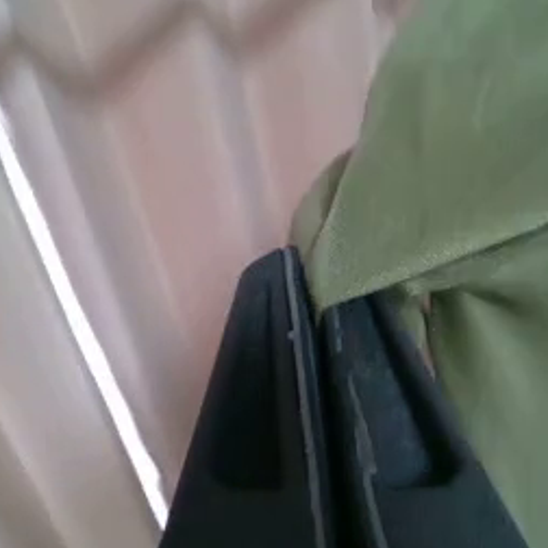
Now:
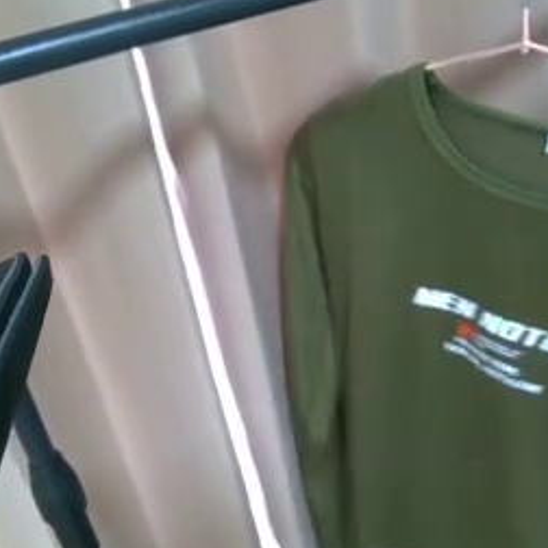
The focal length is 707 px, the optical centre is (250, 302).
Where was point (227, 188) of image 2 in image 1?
[53, 115]
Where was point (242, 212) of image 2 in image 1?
[73, 139]
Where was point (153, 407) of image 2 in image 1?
[6, 346]
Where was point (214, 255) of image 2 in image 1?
[48, 186]
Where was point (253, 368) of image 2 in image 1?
[105, 298]
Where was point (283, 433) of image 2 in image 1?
[145, 359]
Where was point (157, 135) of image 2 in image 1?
out of view
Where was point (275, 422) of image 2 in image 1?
[135, 349]
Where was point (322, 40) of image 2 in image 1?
out of view
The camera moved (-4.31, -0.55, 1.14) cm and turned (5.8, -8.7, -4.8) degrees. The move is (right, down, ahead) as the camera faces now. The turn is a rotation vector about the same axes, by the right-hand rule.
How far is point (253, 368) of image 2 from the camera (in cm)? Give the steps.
Match in image 1: (105, 298)
Lens distortion: small
With the camera's turn undone = (105, 298) rotated by (-5.8, 8.7, 4.8) degrees = (212, 362)
Disparity in x = 212 - 253 = -41 px
Pixels from centre = 212 - 250 = -38 px
Depth = (focal length * move right - pixels from centre * move ahead) / disparity = (707 * (-4.31) - (-38) * 1.14) / (-41) = (-3047.17 - (-43.32)) / (-41) = -3003.85 / (-41) = 73.3 cm
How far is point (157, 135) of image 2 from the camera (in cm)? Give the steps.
Match in image 1: out of view, so can't triangulate
Depth ≈ 57.6 cm
